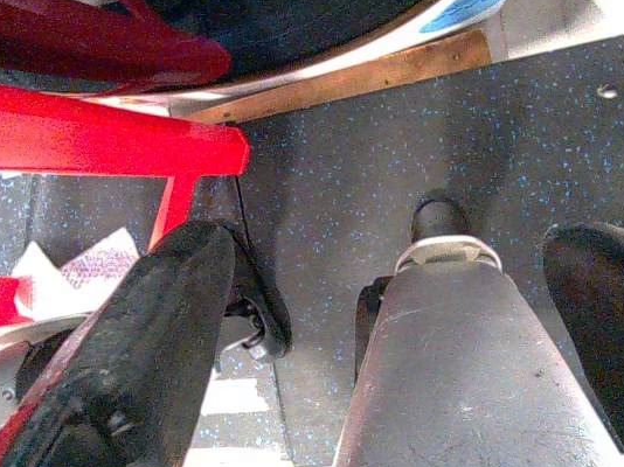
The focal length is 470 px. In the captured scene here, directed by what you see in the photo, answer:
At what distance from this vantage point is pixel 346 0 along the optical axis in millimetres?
470

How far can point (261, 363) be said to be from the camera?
66.9 cm

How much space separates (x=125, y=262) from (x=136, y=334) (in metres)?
0.67

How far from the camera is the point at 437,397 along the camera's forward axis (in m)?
0.11

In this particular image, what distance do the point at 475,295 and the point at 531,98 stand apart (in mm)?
449

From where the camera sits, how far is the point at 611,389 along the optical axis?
0.263 feet

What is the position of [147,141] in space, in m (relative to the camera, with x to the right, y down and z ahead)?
(-0.161, -0.090, 0.457)

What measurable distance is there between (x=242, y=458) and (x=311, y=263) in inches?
12.80

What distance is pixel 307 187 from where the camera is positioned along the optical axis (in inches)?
23.99

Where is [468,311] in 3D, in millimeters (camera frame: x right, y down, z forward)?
(52, 26, 156)

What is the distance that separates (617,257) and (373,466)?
0.201 ft

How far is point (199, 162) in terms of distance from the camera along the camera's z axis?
53.3 centimetres

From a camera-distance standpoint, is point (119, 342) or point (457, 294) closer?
point (119, 342)

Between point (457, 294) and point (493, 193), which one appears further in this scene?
point (493, 193)

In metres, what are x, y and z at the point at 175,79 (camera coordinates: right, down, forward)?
(-0.151, -0.171, 0.516)

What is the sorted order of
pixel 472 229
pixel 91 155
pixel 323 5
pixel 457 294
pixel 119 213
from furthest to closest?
pixel 119 213, pixel 472 229, pixel 323 5, pixel 91 155, pixel 457 294

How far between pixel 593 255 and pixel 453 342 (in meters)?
0.06

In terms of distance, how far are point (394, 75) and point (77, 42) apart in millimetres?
399

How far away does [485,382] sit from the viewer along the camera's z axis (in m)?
0.12

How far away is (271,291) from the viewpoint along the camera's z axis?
0.64 metres

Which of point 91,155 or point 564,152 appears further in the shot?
point 564,152

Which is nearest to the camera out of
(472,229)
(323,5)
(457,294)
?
(457,294)

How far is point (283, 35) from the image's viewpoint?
20.19 inches
